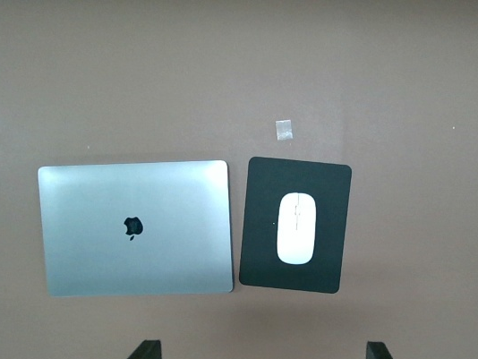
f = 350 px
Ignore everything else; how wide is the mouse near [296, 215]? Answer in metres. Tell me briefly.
Close to 0.058 metres.
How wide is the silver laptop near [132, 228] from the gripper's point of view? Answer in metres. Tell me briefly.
0.209 metres or so.
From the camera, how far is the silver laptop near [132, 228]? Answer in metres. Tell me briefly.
Looks like 0.552 metres.
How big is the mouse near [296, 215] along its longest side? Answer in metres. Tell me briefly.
Approximately 0.115 metres.
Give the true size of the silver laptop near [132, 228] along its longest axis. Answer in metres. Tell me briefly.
0.304 metres.
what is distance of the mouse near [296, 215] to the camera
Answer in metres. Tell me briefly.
0.552 metres.
